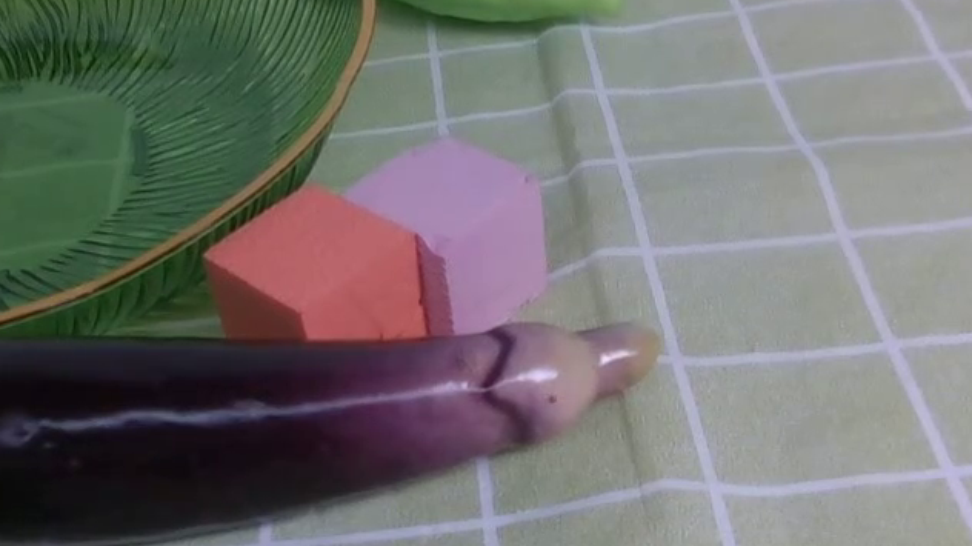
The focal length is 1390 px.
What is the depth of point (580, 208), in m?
0.365
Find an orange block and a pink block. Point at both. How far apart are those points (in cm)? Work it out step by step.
Orange block: at (314, 269), depth: about 30.7 cm
Pink block: at (460, 222), depth: about 31.6 cm
Offset across the image: about 3.5 cm
Depth offset = 31.6 - 30.7 = 0.9 cm
Straight-line distance = sqrt(offset across the image^2 + depth offset^2) = sqrt(3.5^2 + 0.9^2) = 3.6 cm
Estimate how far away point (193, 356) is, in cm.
28.8
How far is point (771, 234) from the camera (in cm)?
34.7
